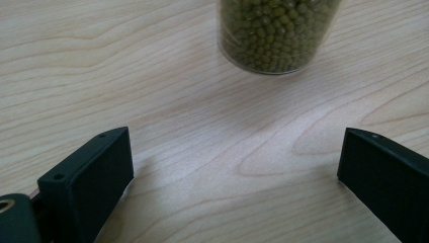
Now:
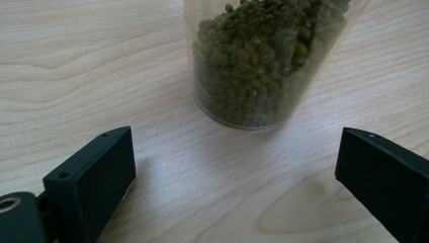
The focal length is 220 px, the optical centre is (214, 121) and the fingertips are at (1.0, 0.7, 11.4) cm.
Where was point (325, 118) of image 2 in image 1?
[344, 62]
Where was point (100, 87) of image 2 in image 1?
[136, 51]
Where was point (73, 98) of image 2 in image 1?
[114, 61]
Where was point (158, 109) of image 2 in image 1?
[191, 64]
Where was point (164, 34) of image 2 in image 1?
[188, 3]
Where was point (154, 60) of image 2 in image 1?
[181, 25]
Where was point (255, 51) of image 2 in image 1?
out of view
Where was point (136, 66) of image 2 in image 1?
[165, 31]
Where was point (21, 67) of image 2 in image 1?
[64, 40]
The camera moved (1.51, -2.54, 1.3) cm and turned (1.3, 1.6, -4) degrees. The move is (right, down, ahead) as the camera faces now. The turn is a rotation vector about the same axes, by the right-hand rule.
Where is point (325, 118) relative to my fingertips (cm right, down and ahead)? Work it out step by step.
In image 1: (344, 62)
Lens distortion: small
Corrected for the turn = (344, 62) rotated by (-1.3, -1.6, 4) degrees = (339, 77)
Parallax in y = 77 - 118 = -41 px
Pixels from centre = 77 - 121 = -44 px
Depth = (focal length * move down - pixels from centre * move ahead) / parallax = (220 * (-2.54) - (-44) * 1.3) / (-41) = (-558.8 - (-57.2)) / (-41) = -501.6 / (-41) = 12.2 cm
Right of the camera = (x - centre x) * depth / focal length = (325 - 214) * 12.2 / 220 = 6.2 cm
Down from the camera = (y - centre y) * depth / focal length = (118 - 121) * 12.2 / 220 = -0.2 cm
Offset = (right, down, depth) - fingertips = (6.2, -0.2, 12.2) - (1.0, 0.7, 11.4) = (5.2, -0.9, 0.8) cm
Between the fingers? no
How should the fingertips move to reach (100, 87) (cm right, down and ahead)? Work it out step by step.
In image 1: (136, 51)
Lens distortion: small
Corrected for the turn = (136, 51) rotated by (-1.3, -1.6, 4) degrees = (135, 50)
Parallax in y = 50 - 87 = -37 px
Pixels from centre = 50 - 121 = -71 px
Depth = (focal length * move down - pixels from centre * move ahead) / parallax = (220 * (-2.54) - (-71) * 1.3) / (-37) = (-558.8 - (-92.3)) / (-37) = -466.5 / (-37) = 12.6 cm
Right of the camera = (x - centre x) * depth / focal length = (100 - 214) * 12.6 / 220 = -6.5 cm
Down from the camera = (y - centre y) * depth / focal length = (87 - 121) * 12.6 / 220 = -1.9 cm
Offset = (right, down, depth) - fingertips = (-6.5, -1.9, 12.6) - (1.0, 0.7, 11.4) = (-7.5, -2.6, 1.2) cm
Between the fingers? no
